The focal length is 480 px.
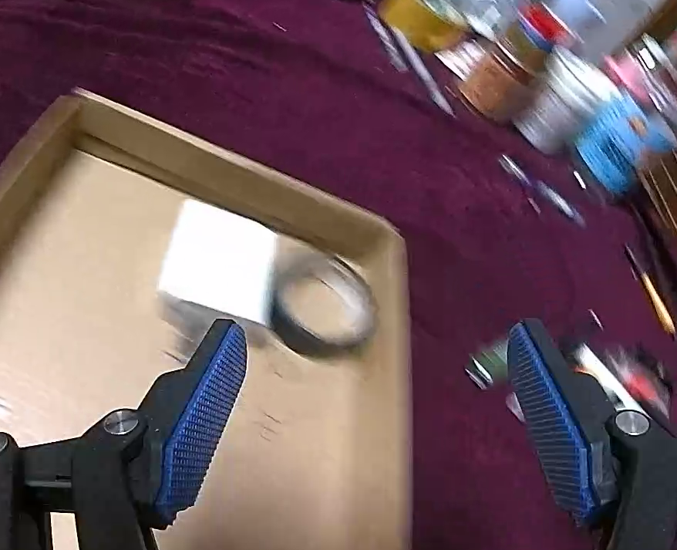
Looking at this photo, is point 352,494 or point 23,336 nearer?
point 23,336

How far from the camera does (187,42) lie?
32.9cm

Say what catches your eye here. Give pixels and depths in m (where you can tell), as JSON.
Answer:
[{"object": "white box", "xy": [214, 264], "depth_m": 0.214}, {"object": "maroon cloth", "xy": [214, 33], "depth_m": 0.351}, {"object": "dark tape ring", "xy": [325, 302]}]

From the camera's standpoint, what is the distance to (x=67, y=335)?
0.189 m

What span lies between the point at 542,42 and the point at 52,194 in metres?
0.459

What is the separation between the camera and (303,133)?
1.110 ft

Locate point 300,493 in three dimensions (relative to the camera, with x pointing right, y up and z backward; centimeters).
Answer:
(-1.9, -10.1, -20.2)

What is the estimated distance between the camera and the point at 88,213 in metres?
0.224

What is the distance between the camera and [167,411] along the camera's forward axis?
0.083 metres

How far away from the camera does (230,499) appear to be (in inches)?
7.33

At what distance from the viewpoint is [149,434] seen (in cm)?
7.7

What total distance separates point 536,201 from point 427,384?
10.52 inches

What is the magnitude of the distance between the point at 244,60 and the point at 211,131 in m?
0.096

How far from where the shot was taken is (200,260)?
212 millimetres

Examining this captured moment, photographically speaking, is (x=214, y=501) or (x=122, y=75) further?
(x=122, y=75)

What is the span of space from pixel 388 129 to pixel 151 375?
0.941 feet

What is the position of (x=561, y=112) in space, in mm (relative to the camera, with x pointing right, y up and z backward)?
(256, 181, -478)

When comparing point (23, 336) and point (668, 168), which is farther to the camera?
point (668, 168)
